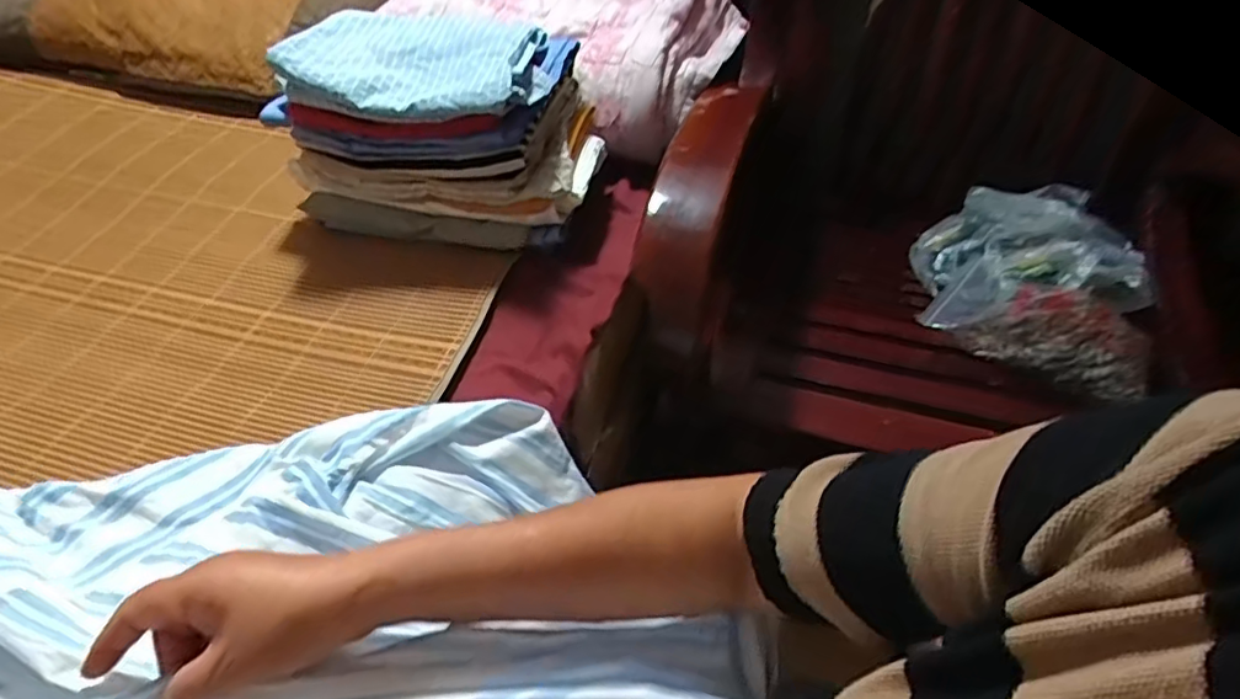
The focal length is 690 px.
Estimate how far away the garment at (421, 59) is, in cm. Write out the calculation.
Edges: (265, 58), (537, 67)
Real size ~ 27.7 cm
Apparent size = sqrt((537 - 265)**2 + (67 - 58)**2) = 272 px
Distance = focal length * real size / apparent size = 690 * 27.7 / 272 = 70.3 cm
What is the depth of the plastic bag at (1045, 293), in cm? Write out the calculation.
Edges: (912, 273), (1148, 273)
Real size ~ 28.4 cm
Apparent size = 1148 - 912 = 236 px
Distance = focal length * real size / apparent size = 690 * 28.4 / 236 = 83.0 cm
